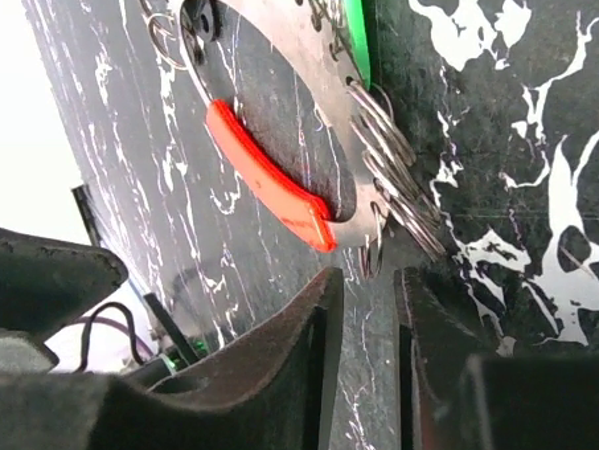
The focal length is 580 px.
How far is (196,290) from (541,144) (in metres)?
0.317

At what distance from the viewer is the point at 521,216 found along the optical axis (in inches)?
4.16

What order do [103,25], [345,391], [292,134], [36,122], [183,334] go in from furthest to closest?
1. [36,122]
2. [183,334]
3. [103,25]
4. [345,391]
5. [292,134]

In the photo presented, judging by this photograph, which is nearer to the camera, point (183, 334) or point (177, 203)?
point (177, 203)

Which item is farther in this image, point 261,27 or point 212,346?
point 212,346

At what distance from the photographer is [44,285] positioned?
0.222 meters

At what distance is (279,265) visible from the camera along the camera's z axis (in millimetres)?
232

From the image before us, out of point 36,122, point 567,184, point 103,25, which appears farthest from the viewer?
point 36,122

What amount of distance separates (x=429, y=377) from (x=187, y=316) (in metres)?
0.390

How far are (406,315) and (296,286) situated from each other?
0.119 metres

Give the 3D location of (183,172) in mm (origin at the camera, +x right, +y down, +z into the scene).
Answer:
(-58, -27, 305)

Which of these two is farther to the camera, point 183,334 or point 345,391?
point 183,334

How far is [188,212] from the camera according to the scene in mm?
328

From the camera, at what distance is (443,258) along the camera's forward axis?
129mm

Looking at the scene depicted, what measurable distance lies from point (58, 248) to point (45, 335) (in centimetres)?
4.0

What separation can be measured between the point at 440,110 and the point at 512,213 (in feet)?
0.085

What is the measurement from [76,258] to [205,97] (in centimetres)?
7.4

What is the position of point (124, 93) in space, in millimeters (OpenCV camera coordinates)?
(-99, -77, 352)

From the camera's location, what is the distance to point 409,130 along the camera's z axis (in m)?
0.127

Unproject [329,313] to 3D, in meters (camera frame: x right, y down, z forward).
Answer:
(0.007, 0.020, 0.130)

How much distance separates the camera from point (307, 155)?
0.176m

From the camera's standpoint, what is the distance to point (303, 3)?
132mm

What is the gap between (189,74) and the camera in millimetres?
238
